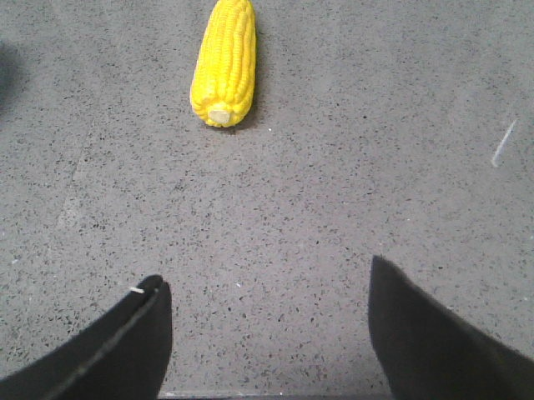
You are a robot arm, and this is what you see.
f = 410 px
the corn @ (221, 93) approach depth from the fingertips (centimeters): 22.9
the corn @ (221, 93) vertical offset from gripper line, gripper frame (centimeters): up: 2.9
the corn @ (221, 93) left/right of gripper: left
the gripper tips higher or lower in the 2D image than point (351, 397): higher
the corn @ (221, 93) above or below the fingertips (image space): above
